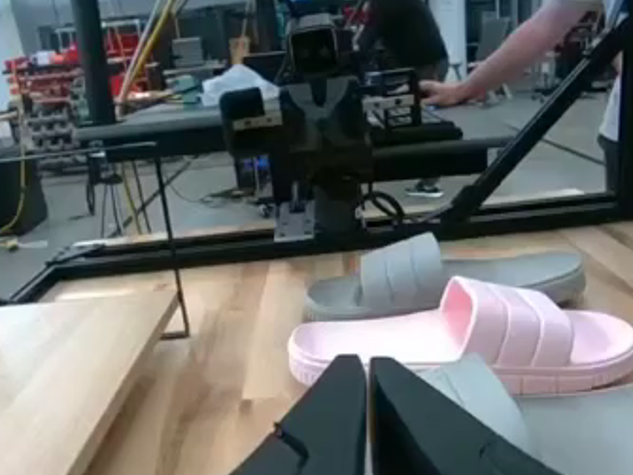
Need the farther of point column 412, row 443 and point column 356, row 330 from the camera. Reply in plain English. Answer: It would be point column 356, row 330.
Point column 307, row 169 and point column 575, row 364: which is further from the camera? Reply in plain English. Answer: The more distant is point column 307, row 169.
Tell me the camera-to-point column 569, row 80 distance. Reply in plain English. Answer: 75.5 cm, roughly.
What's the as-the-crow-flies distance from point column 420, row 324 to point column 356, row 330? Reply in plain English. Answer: Looks like 5.7 cm.
